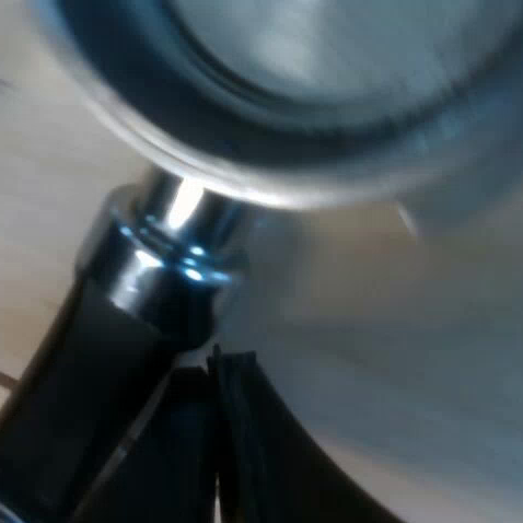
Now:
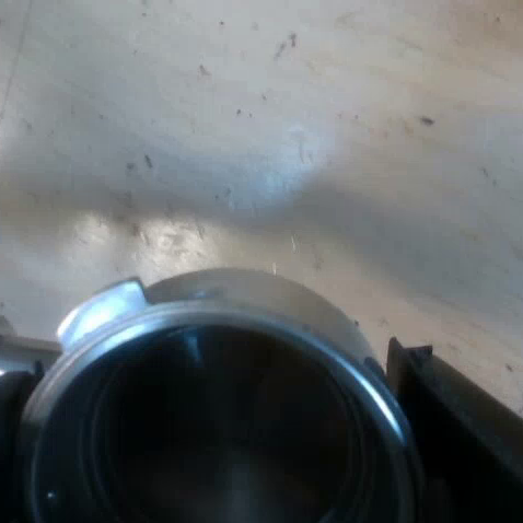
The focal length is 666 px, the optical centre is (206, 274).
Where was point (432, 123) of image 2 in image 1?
out of view
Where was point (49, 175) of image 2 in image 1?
out of view
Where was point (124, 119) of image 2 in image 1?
out of view
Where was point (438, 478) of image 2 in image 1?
on the gripper
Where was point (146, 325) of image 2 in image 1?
moved
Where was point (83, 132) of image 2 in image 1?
out of view
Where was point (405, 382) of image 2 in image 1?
on the gripper
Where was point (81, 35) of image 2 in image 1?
out of view
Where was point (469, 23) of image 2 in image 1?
out of view
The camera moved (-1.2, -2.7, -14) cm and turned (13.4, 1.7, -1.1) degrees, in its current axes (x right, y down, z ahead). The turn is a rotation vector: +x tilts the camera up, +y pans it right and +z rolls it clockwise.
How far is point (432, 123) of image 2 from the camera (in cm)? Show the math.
Match in image 1: out of view, so can't triangulate
Depth ≈ 22.0 cm
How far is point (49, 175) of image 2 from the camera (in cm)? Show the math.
Match in image 1: out of view, so can't triangulate
Depth ≈ 25.6 cm
